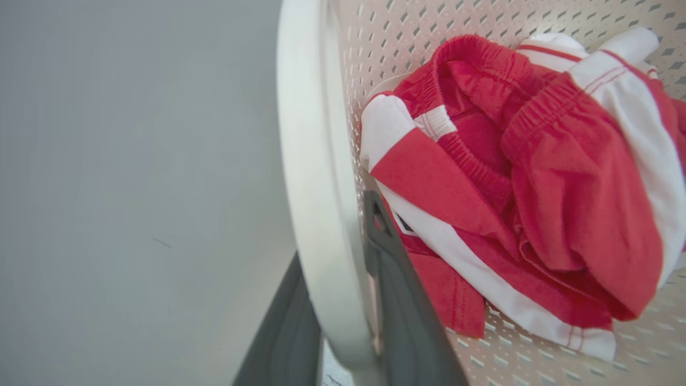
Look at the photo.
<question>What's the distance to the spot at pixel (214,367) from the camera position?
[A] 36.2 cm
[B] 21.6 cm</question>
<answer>B</answer>
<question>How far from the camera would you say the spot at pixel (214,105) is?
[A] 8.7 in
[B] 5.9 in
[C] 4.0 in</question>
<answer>A</answer>
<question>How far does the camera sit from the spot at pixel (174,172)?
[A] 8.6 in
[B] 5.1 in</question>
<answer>A</answer>
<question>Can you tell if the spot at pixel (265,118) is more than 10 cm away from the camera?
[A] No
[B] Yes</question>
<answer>B</answer>
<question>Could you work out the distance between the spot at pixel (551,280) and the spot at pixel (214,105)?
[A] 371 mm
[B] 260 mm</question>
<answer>B</answer>
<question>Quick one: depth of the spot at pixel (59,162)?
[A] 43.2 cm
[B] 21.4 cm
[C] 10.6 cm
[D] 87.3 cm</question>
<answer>B</answer>
